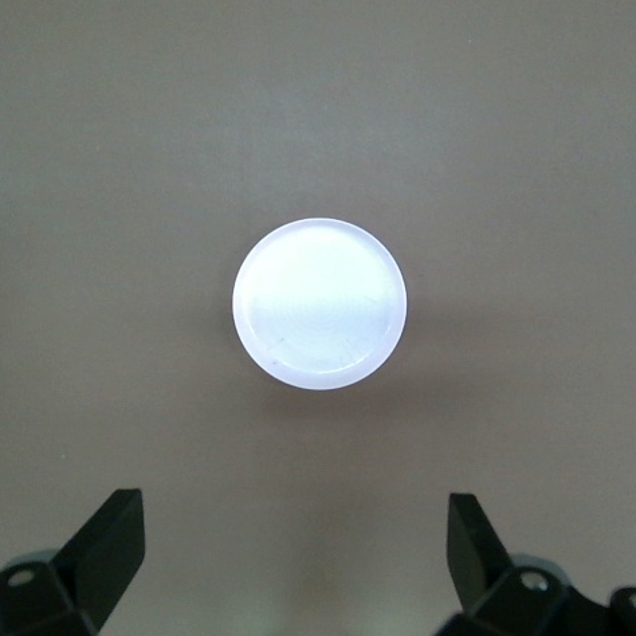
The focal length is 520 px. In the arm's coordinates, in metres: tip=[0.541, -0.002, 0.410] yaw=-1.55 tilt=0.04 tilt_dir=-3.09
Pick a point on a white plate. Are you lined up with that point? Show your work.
White plate: pixel (321, 290)
Going straight down, the gripper lands at: (320, 314)
Offset right in the image: about 0.001 m
Offset up in the image: about 0.025 m
Image right, in the arm's axes = (cos(yaw), sin(yaw)) = (cos(-1.55), sin(-1.55)) = (0.021, -1.000)
Image up, in the arm's axes = (-sin(yaw), cos(yaw)) = (1.000, 0.021)
Move = offset right * image right + offset up * image up = 0.001 * (0.021, -1.000) + 0.025 * (1.000, 0.021) = (0.025, 0.000) m
Target = tip + move = (0.541, -0.002) + (0.025, 0.000) = (0.566, -0.002) m
Length of the move = sqrt(0.025^2 + 0.000^2) = 0.025 m
Lined up (within 0.02 m)? 0.025 >= 0.02, so no
